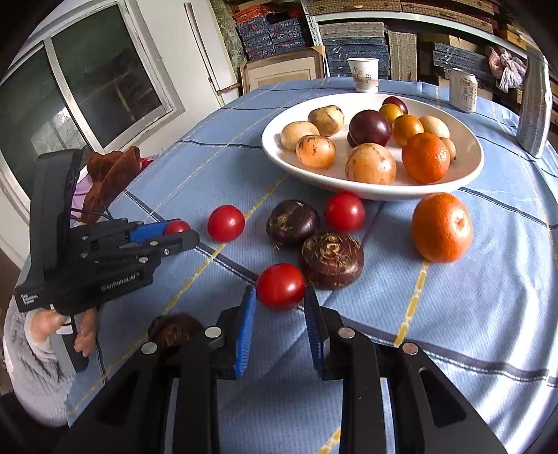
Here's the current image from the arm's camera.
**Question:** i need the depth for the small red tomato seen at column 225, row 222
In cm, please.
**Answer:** 17.0 cm

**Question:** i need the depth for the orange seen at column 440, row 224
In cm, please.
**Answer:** 10.1 cm

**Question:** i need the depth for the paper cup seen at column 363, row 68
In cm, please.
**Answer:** 32.7 cm

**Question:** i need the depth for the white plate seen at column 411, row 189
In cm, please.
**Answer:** 12.0 cm

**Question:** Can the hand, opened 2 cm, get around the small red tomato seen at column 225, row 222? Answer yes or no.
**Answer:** No

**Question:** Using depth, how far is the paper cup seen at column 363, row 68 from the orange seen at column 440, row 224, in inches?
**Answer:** 16.8 in

